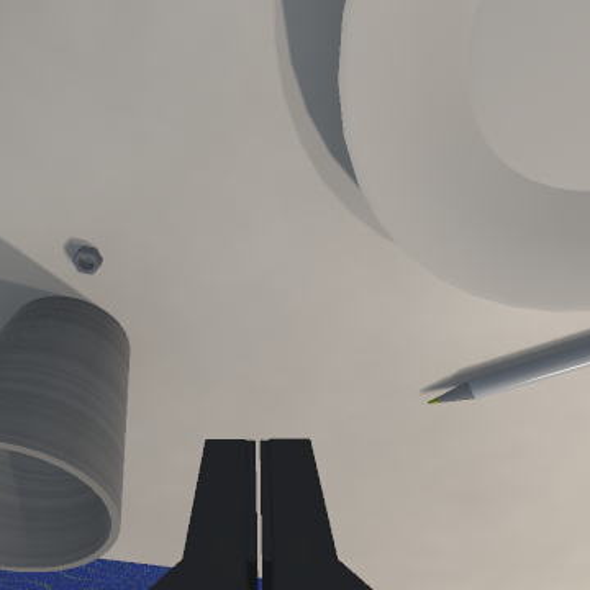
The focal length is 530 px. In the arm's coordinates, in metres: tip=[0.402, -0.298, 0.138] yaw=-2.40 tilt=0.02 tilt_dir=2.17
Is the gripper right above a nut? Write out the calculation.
Nut: pixel (84, 264)
Where the gripper would land: (254, 200)
Gap right in the picture ≈ -0.067 m
Gap up in the picture ≈ -0.026 m
Picture right, in the arm's axes = (cos(yaw), sin(yaw)) = (cos(-2.40), sin(-2.40)) = (-0.737, -0.675)
Picture up, in the arm's axes = (-sin(yaw), cos(yaw)) = (0.675, -0.737)
Move = gap right × picture right + gap up × picture up = -0.067 × (-0.737, -0.675) + (-0.026) × (0.675, -0.737) = (0.032, 0.064) m
Target = tip + move = (0.402, -0.298) + (0.032, 0.064) = (0.434, -0.234) m
Distance to move = √(0.032² + 0.064²) = 0.072 m
Lined up (within 0.02 m)? 0.072 ≥ 0.02, so no
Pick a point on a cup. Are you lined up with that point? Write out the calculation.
Cup: pixel (35, 410)
Where the gripper would land: (254, 200)
Gap right in the picture ≈ -0.068 m
Gap up in the picture ≈ -0.036 m
Picture right, in the arm's axes = (cos(yaw), sin(yaw)) = (cos(-2.40), sin(-2.40)) = (-0.737, -0.675)
Picture up, in the arm's axes = (-sin(yaw), cos(yaw)) = (0.675, -0.737)
Move = gap right × picture right + gap up × picture up = -0.068 × (-0.737, -0.675) + (-0.036) × (0.675, -0.737) = (0.026, 0.072) m
Target = tip + move = (0.402, -0.298) + (0.026, 0.072) = (0.428, -0.226) m
Distance to move = √(0.026² + 0.072²) = 0.077 m
Lined up (within 0.02 m)? 0.077 ≥ 0.02, so no
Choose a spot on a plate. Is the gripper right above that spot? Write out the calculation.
Plate: pixel (559, 143)
Where the gripper would land: (254, 200)
Gap right in the picture ≈ 0.102 m
Gap up in the picture ≈ 0.021 m
Picture right, in the arm's axes = (cos(yaw), sin(yaw)) = (cos(-2.40), sin(-2.40)) = (-0.737, -0.675)
Picture up, in the arm's axes = (-sin(yaw), cos(yaw)) = (0.675, -0.737)
Move = gap right × picture right + gap up × picture up = 0.102 × (-0.737, -0.675) + 0.021 × (0.675, -0.737) = (-0.061, -0.084) m
Target = tip + move = (0.402, -0.298) + (-0.061, -0.084) = (0.341, -0.382) m
Distance to move = √((-0.061)² + (-0.084)²) = 0.104 m
Lined up (within 0.02 m)? 0.104 ≥ 0.02, so no
